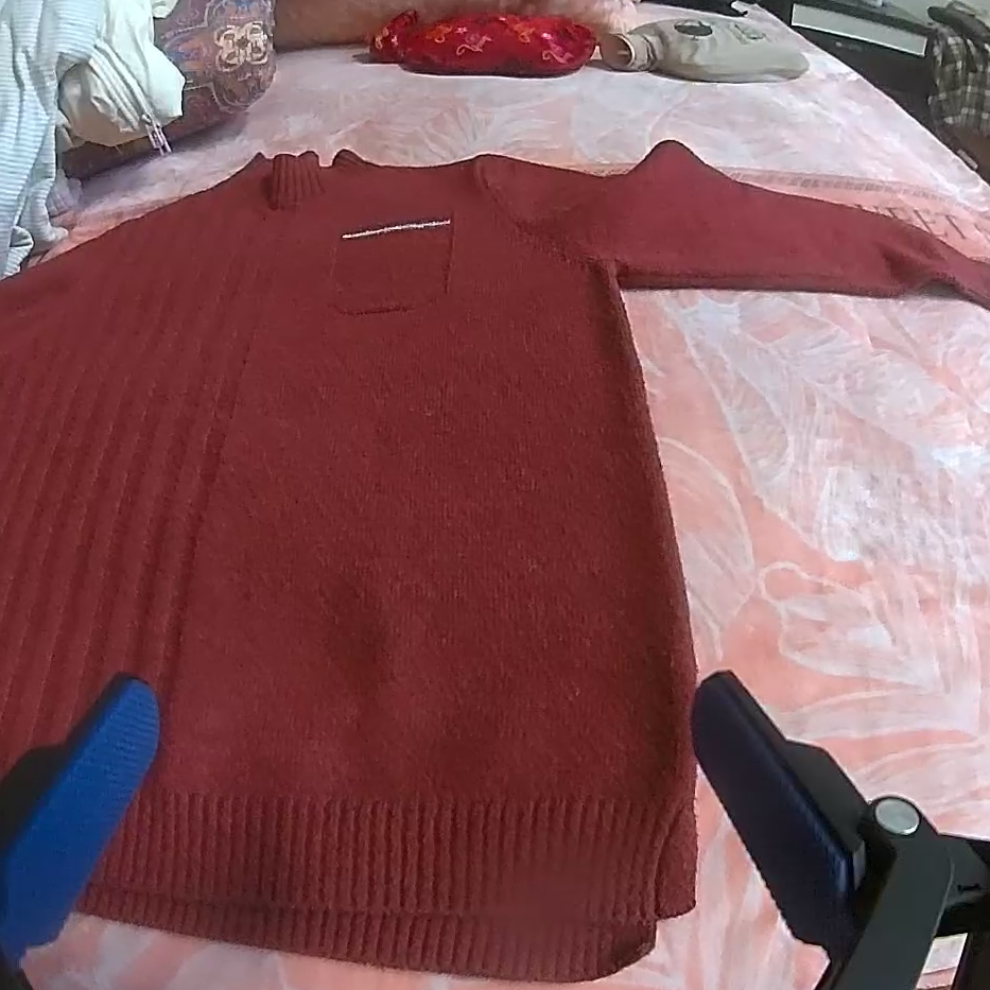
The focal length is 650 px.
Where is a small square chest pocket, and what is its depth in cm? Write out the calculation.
Pixel: (396, 266)
Edge pixels: (332, 272), (449, 262)
Size in the image = sqrt((449 - 332)**2 + (272 - 262)**2) = 117 px
Actual size ~ 8.3 cm
Distance from the camera = focal length * actual size / size in the image = 650 * 8.3 / 117 = 46.1 cm
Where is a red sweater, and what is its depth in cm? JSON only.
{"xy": [307, 453], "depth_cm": 35.3}
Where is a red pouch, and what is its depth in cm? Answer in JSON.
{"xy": [519, 46], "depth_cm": 65.4}
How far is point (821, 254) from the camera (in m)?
0.41
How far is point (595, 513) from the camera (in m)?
0.30
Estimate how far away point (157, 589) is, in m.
0.31
